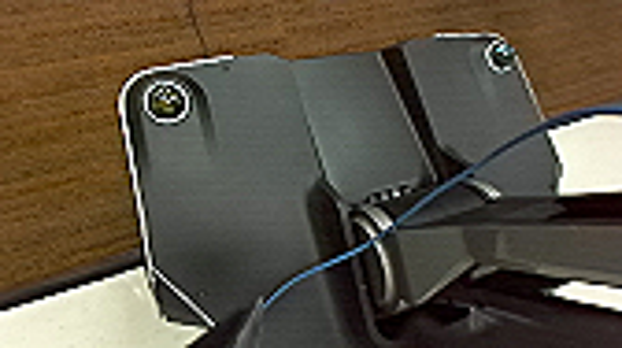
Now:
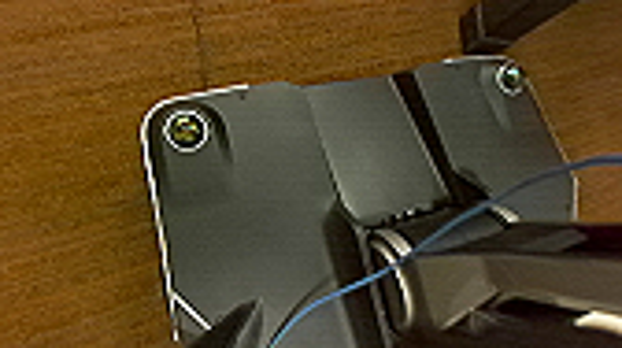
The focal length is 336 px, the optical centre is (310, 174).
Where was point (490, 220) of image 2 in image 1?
[471, 193]
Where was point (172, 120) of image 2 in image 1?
[150, 90]
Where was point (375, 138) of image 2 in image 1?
[362, 115]
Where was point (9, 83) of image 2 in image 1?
out of view
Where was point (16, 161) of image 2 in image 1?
out of view
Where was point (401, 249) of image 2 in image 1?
[383, 224]
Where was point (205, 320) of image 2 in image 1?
[185, 294]
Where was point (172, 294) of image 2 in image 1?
[151, 268]
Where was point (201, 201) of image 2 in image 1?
[182, 175]
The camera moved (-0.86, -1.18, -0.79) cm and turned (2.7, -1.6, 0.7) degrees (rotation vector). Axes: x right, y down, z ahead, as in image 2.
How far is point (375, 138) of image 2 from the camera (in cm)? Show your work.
Match in image 1: (362, 115)
Lens distortion: small
Corrected for the turn = (362, 115) rotated by (-2.7, 1.6, -0.7) degrees = (371, 130)
Disparity in y = 130 - 138 = -8 px, too small to triangulate
Depth: about 52.8 cm
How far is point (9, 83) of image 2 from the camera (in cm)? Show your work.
Match in image 1: out of view, so can't triangulate
Depth: about 63.2 cm
